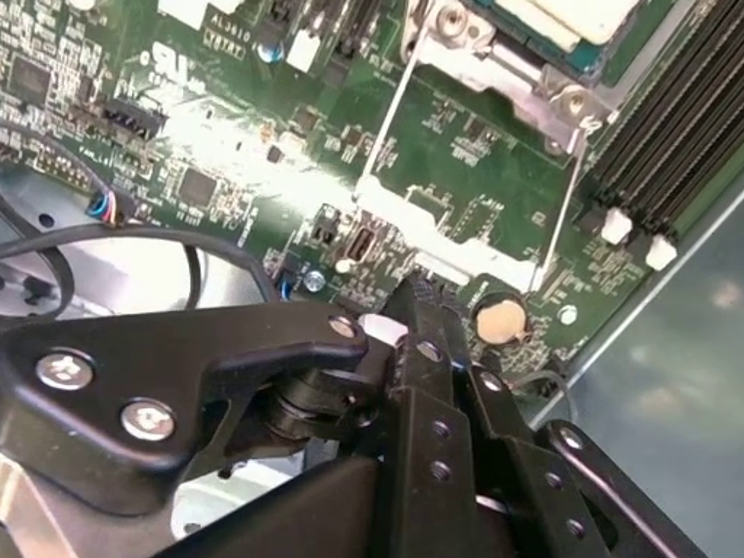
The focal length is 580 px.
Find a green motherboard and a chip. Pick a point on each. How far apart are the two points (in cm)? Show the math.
Green motherboard: at (256, 156), depth: about 19.5 cm
Chip: at (29, 80), depth: about 18.0 cm
Offset in the image plane: about 7.2 cm
Depth offset = 19.5 - 18.0 = 1.5 cm
Distance = sqrt(offset in the image plane^2 + depth offset^2) = sqrt(7.2^2 + 1.5^2) = 7.4 cm
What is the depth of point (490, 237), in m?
0.212
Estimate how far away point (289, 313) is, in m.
0.109
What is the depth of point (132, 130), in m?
0.183
